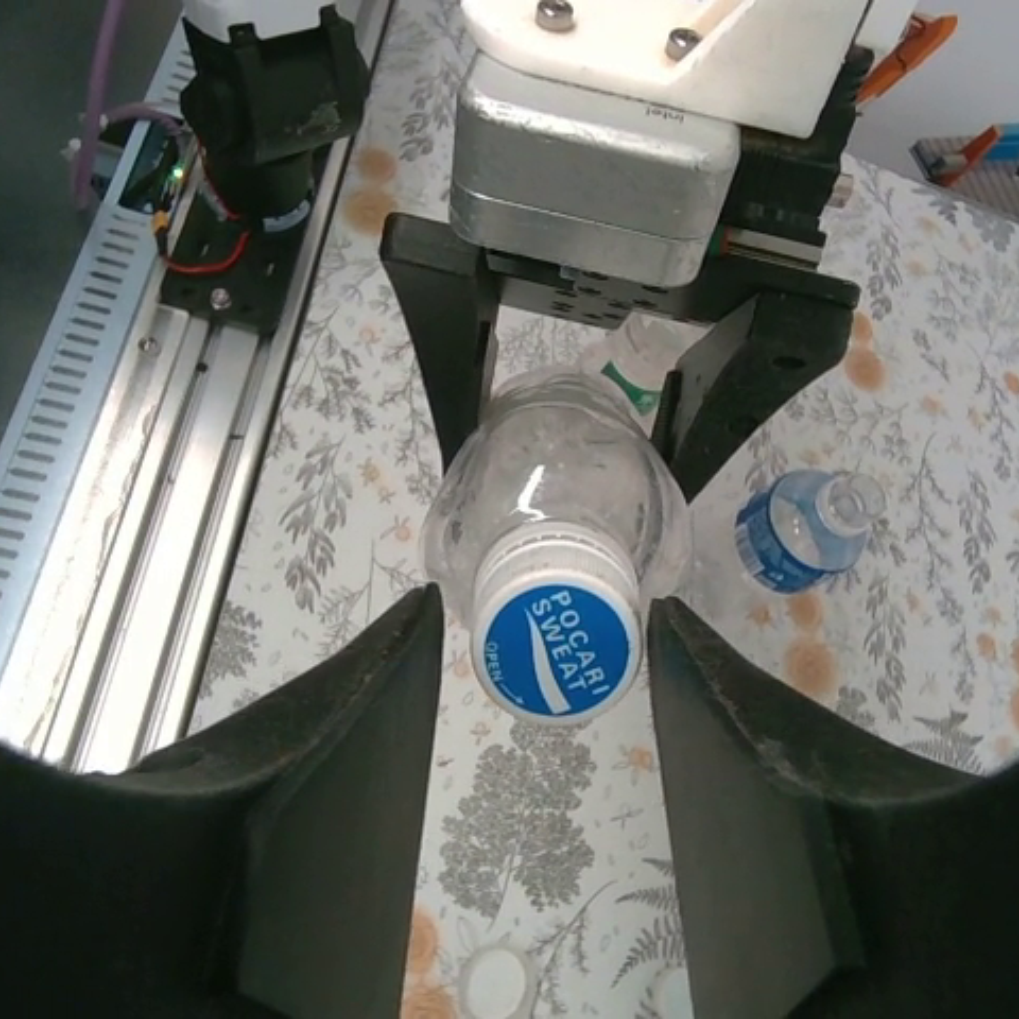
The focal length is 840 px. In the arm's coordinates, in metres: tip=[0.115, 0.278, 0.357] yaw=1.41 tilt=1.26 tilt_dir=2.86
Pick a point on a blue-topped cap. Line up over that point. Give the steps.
Blue-topped cap: pixel (561, 644)
Where the gripper would land: (544, 613)
Offset right in the picture ≈ 0.000 m
Offset up in the picture ≈ -0.007 m
Picture right, in the arm's axes = (cos(yaw), sin(yaw)) = (cos(1.41), sin(1.41)) = (0.160, 0.987)
Picture up, in the arm's axes = (-sin(yaw), cos(yaw)) = (-0.987, 0.160)
Move = offset right × picture right + offset up × picture up = 0.000 × (0.160, 0.987) + (-0.007) × (-0.987, 0.160) = (0.007, -0.001) m
Goal = tip + move = (0.115, 0.278) + (0.007, -0.001) = (0.122, 0.277) m
Distance to move = √(0.007² + (-0.001)²) = 0.007 m
Lined up before moving (within 0.02 m)? 0.007 < 0.02, so yes
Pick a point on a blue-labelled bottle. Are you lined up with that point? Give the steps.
Blue-labelled bottle: pixel (799, 533)
Where the gripper would land: (544, 613)
Offset right in the picture ≈ 0.226 m
Offset up in the picture ≈ 0.118 m
Picture right, in the arm's axes = (cos(yaw), sin(yaw)) = (cos(1.41), sin(1.41)) = (0.160, 0.987)
Picture up, in the arm's axes = (-sin(yaw), cos(yaw)) = (-0.987, 0.160)
Move = offset right × picture right + offset up × picture up = 0.226 × (0.160, 0.987) + 0.118 × (-0.987, 0.160) = (-0.080, 0.242) m
Goal = tip + move = (0.115, 0.278) + (-0.080, 0.242) = (0.035, 0.520) m
Distance to move = √((-0.080)² + 0.242²) = 0.255 m
Lined up (within 0.02 m)? 0.255 ≥ 0.02, so no
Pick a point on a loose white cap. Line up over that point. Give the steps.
Loose white cap: pixel (489, 983)
Where the gripper would land: (544, 613)
Offset right in the picture ≈ 0.093 m, after correcting for the viewing angle (in raw pixels, the point is left of the landing spot)
Offset up in the picture ≈ -0.113 m
Picture right, in the arm's axes = (cos(yaw), sin(yaw)) = (cos(1.41), sin(1.41)) = (0.160, 0.987)
Picture up, in the arm's axes = (-sin(yaw), cos(yaw)) = (-0.987, 0.160)
Move = offset right × picture right + offset up × picture up = 0.093 × (0.160, 0.987) + (-0.113) × (-0.987, 0.160) = (0.126, 0.074) m
Goal = tip + move = (0.115, 0.278) + (0.126, 0.074) = (0.241, 0.352) m
Distance to move = √(0.126² + 0.074²) = 0.146 m
Lined up before moving (within 0.02 m)? 0.146 ≥ 0.02, so no
